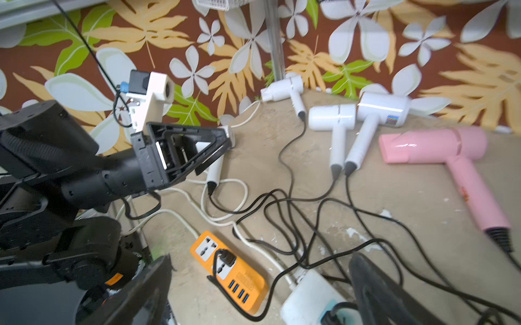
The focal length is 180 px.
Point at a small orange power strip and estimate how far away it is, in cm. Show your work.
Location: (239, 279)
Endpoints: (196, 241), (262, 301)
Size in the image = sqrt((262 - 196)^2 + (301 - 241)^2) = 89 px
Actual size ≈ 16.1 cm
Depth = focal length * actual size / size in the image = 180 * 16.1 / 89 = 32.6 cm
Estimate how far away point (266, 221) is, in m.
0.393
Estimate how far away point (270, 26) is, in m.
0.719
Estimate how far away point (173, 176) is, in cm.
19.6
